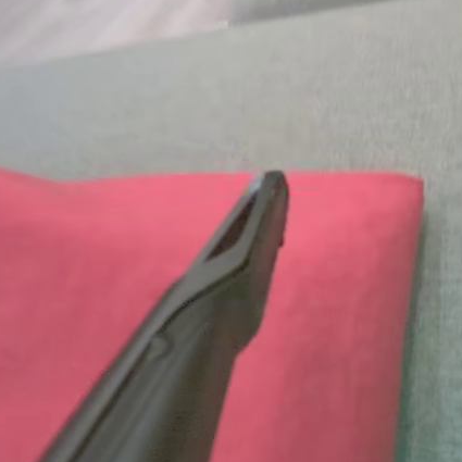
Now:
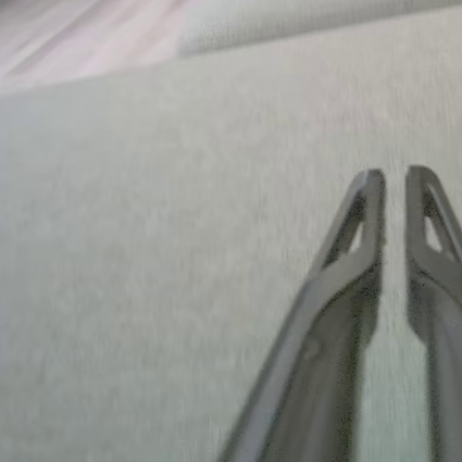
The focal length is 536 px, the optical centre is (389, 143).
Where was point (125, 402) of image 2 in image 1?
out of view
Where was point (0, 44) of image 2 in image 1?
out of view
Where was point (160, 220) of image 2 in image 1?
hidden
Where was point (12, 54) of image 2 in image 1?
out of view
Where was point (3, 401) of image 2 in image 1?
out of view
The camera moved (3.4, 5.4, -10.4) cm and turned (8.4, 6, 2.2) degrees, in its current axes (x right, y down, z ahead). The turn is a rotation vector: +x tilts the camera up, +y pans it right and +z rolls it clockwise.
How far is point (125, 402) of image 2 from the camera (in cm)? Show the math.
Match in image 1: out of view, so can't triangulate
Depth: about 17.4 cm
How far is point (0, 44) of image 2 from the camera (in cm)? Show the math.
Match in image 1: out of view, so can't triangulate
Depth: about 196.7 cm
